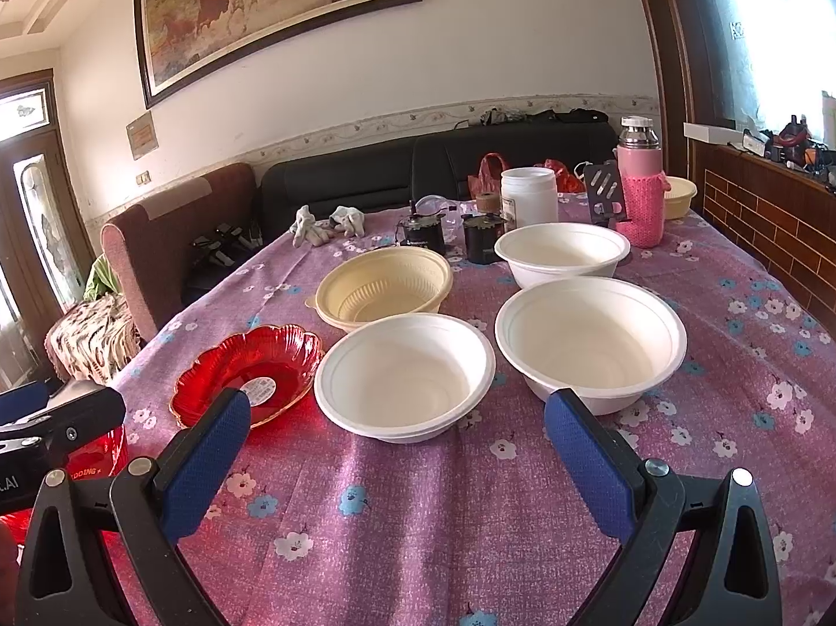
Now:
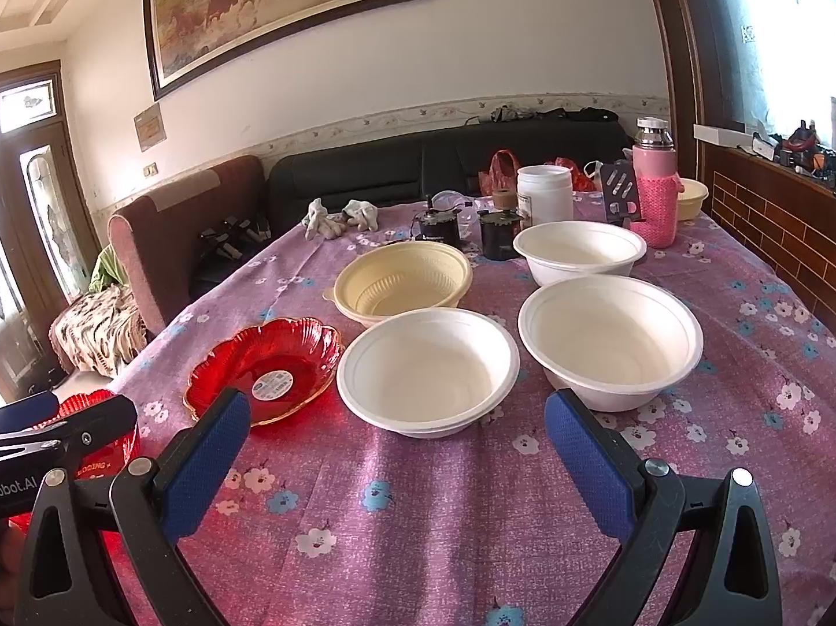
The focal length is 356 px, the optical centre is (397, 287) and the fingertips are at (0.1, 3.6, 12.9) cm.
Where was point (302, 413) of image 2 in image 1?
[283, 419]
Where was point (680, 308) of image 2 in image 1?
[664, 309]
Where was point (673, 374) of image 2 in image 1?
[656, 375]
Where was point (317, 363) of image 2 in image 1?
[299, 370]
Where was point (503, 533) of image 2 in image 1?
[478, 539]
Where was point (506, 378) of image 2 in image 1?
[481, 382]
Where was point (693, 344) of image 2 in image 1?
[677, 344]
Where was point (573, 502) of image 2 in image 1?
[551, 508]
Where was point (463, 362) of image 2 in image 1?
[441, 367]
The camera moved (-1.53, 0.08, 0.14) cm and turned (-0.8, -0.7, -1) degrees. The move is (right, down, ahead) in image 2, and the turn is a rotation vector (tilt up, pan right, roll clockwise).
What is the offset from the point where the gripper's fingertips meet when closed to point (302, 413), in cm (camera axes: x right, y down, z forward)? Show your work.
Same point in image 1: (283, 419)
Lens distortion: too large to triangulate
Depth by eye ≈ 28.2 cm
Right of the camera ≈ -8.1 cm
Down from the camera ≈ 10.8 cm
From the fingertips = (right, down, depth) − fingertips = (-8.1, 10.8, 28.2) − (0.1, 3.6, 12.9) = (-8.2, 7.2, 15.3) cm
Is that point where the fingertips would close? no
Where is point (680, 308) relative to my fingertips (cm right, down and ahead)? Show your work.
Same point in image 1: (664, 309)
Lens distortion: too large to triangulate
Depth by eye ≈ 22.4 cm
Right of the camera ≈ 23.4 cm
Down from the camera ≈ 1.8 cm
From the fingertips = (right, down, depth) − fingertips = (23.4, 1.8, 22.4) − (0.1, 3.6, 12.9) = (23.3, -1.8, 9.5) cm
Is that point where the fingertips would close? no
